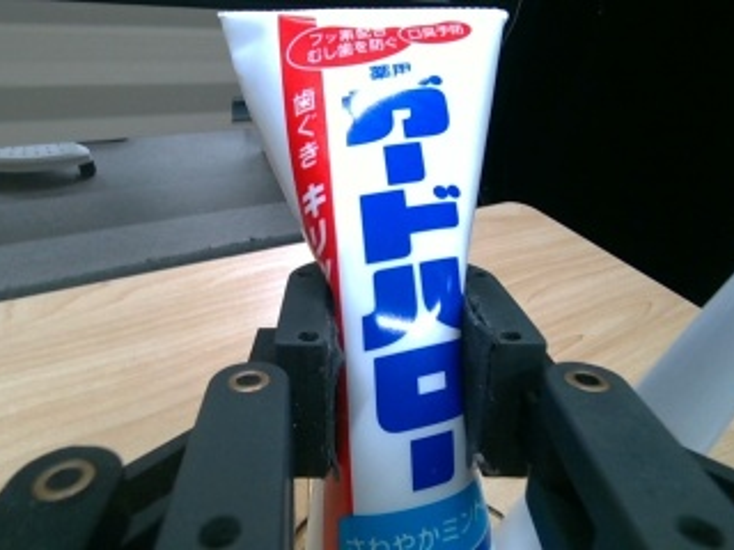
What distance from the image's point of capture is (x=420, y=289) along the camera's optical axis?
0.283 feet

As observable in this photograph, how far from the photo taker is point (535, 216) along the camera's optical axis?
530 millimetres

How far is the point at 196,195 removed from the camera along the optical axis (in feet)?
5.17

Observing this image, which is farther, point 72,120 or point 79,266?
point 79,266

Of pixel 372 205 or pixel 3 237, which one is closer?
pixel 372 205

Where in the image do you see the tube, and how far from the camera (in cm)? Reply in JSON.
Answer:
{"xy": [400, 230], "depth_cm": 8.5}

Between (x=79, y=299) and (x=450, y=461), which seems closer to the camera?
(x=450, y=461)

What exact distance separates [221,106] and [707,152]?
1.09 meters

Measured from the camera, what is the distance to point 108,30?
1011mm

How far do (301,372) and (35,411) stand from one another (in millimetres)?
239

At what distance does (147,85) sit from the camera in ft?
3.68

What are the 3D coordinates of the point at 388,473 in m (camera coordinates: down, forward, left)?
(0.034, 0.084, -0.004)

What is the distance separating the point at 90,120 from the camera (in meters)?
1.09

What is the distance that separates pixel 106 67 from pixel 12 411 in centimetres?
104.0

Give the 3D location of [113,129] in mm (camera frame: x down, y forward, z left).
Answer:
(-344, 1135, 599)

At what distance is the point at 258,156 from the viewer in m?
1.90

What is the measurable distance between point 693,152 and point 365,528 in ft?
3.94

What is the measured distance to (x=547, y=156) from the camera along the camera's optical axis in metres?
1.36
